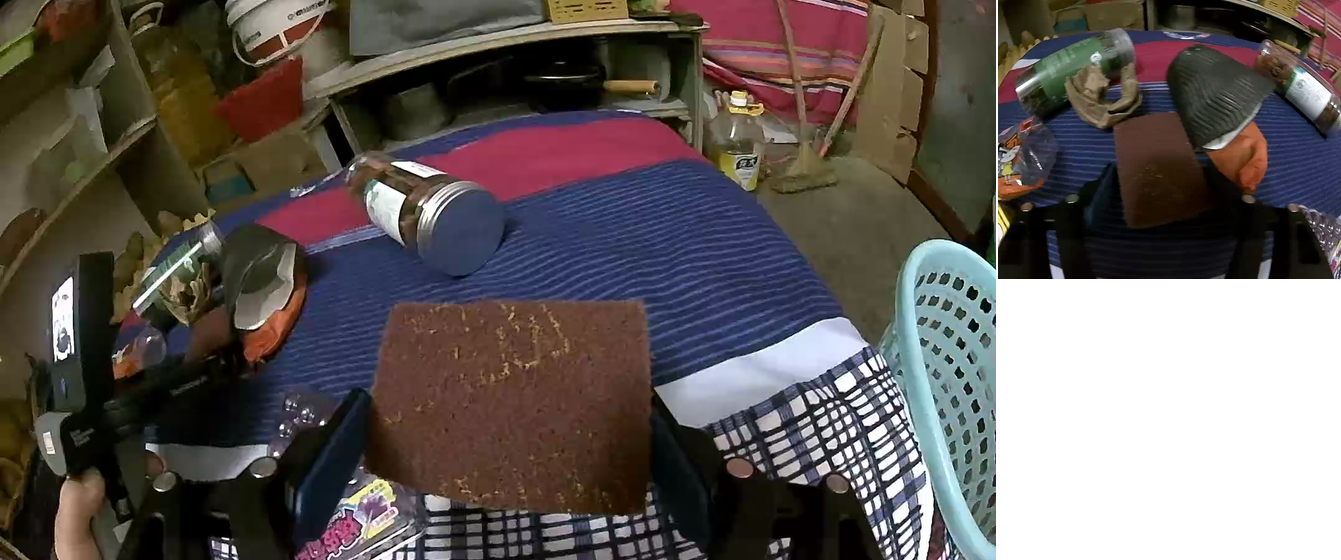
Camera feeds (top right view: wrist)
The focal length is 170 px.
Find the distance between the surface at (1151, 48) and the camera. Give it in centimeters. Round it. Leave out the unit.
21

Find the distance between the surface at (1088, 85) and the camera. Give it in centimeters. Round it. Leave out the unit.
11

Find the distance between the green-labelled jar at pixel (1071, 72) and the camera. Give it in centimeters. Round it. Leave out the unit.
12

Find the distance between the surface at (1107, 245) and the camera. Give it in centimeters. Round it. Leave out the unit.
9

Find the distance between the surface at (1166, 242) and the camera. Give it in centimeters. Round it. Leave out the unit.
9

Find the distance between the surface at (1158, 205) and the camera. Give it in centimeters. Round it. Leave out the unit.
10

